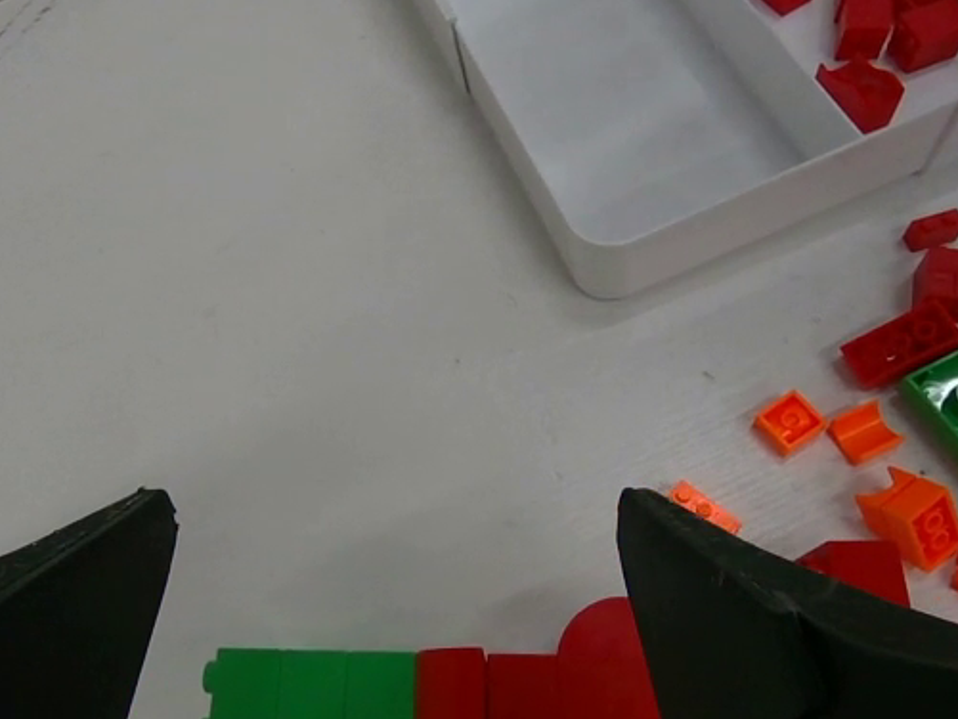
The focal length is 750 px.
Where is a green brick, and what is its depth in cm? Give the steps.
Location: (381, 679)
Endpoints: (344, 710), (413, 714)
Span in pixels = sqrt((413 - 344)^2 + (714 - 710)^2) = 69 px
Real span ≈ 1.9 cm
Depth = focal length * real span / span in pixels = 750 * 1.9 / 69 = 20.7 cm
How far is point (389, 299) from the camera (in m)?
0.31
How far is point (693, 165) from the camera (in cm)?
30.0
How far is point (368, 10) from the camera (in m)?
0.38
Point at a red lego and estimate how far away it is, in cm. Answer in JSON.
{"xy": [924, 335], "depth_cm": 24.7}
